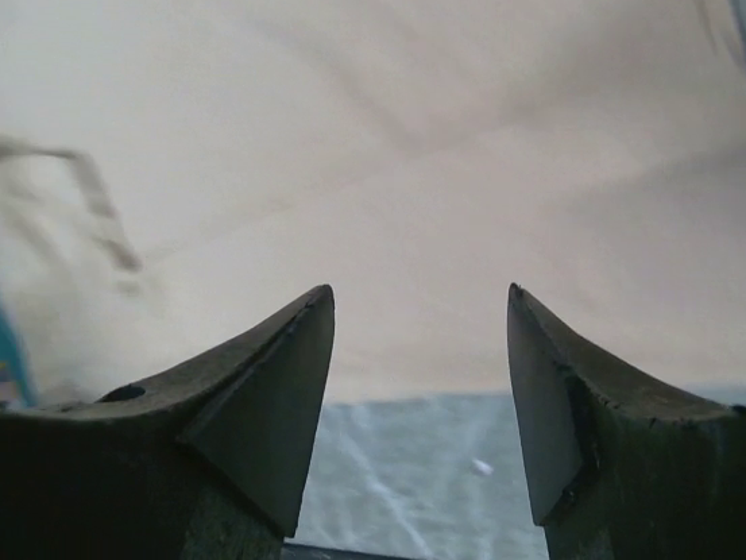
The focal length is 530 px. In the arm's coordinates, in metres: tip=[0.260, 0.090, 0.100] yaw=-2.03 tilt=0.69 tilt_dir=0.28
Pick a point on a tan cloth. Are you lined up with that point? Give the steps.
Tan cloth: at (413, 111)
Where the gripper would land if lowered straight down: (535, 204)
Gap right in the image: about -0.058 m
Gap up in the image: about 0.035 m
Image right, in the arm's axes = (cos(yaw), sin(yaw)) = (cos(-2.03), sin(-2.03)) = (-0.443, -0.896)
Image up, in the arm's axes = (-sin(yaw), cos(yaw)) = (0.896, -0.443)
Move = gap right * image right + gap up * image up = -0.058 * (-0.443, -0.896) + 0.035 * (0.896, -0.443) = (0.057, 0.036) m
New position = tip + move = (0.260, 0.090) + (0.057, 0.036) = (0.317, 0.126) m
Length of the move = sqrt(0.057^2 + 0.036^2) = 0.067 m
Lined up (within 0.02 m)? 0.067 >= 0.02, so no
